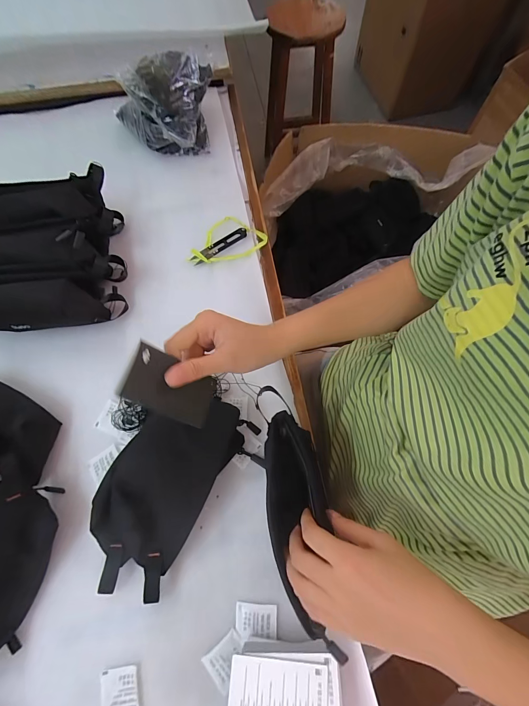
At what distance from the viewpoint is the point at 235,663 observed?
294 mm

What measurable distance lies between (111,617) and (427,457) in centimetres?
37.3

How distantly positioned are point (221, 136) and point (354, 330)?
498 millimetres

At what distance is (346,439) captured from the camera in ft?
1.34

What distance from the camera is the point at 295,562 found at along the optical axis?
0.906 feet

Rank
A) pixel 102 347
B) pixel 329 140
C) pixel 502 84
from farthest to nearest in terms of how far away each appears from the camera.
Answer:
pixel 502 84 → pixel 329 140 → pixel 102 347

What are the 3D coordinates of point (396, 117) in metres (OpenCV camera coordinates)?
(0.856, -1.528, 2.032)

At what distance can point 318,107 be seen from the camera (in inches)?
59.21

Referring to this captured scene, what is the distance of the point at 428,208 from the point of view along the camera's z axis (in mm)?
1025

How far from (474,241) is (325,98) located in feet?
5.30

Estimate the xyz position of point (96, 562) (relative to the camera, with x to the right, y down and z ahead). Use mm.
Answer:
(-194, 242, 361)

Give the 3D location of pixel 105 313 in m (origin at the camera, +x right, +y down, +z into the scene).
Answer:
(-0.231, -0.057, 0.456)

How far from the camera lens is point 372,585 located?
0.761ft

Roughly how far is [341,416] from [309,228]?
0.77 m

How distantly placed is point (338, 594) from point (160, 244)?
514 mm

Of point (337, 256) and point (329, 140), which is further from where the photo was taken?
point (337, 256)

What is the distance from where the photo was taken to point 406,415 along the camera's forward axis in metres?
0.32

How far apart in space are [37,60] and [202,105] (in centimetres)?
34.9

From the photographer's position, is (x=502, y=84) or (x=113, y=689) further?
(x=502, y=84)

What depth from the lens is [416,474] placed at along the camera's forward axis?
30.7 cm

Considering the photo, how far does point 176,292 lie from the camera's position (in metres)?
0.50

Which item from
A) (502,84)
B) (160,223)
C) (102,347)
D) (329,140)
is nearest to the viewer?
(102,347)

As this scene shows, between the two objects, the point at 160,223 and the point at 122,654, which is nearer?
the point at 122,654
